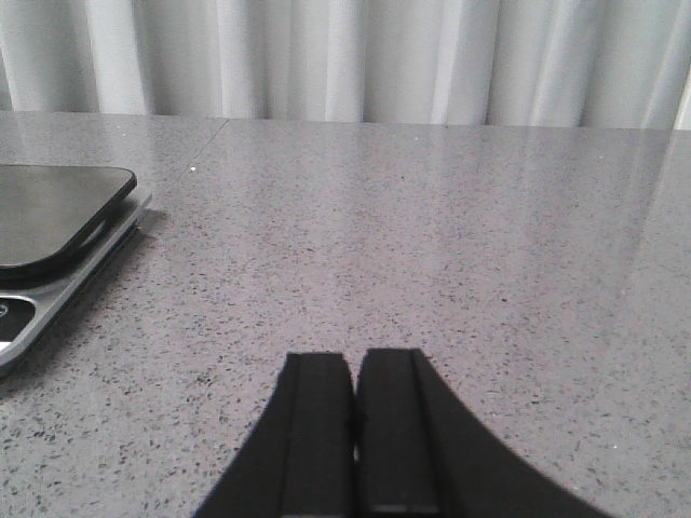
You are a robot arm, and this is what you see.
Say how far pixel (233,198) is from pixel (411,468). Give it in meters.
Close to 0.383 m.
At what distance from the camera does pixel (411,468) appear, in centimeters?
Looks like 7.7 cm.
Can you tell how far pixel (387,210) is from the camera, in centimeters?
Pixel (387,210) sits about 42.3 cm away.
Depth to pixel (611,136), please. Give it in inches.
25.7 in from the camera.
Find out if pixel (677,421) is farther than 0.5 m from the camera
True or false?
false
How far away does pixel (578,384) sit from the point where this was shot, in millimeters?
It's roughly 245 mm from the lens.
